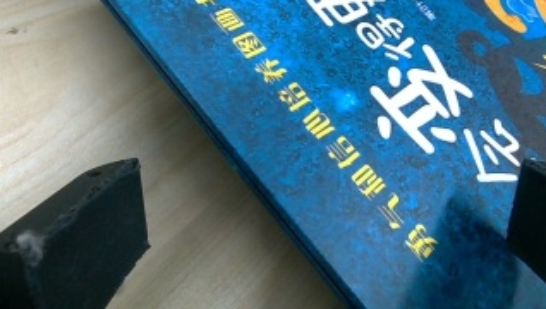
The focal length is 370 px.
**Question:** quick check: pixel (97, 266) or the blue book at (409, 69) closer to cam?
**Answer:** Pixel (97, 266)

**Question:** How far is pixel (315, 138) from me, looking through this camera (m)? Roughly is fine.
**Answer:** 0.09 m

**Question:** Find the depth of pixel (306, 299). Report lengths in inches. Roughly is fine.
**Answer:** 5 in

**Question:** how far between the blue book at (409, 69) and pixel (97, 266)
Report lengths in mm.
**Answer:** 98 mm

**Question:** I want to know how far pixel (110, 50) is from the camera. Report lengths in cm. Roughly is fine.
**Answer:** 14 cm

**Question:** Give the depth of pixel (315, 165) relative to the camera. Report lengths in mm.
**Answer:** 87 mm

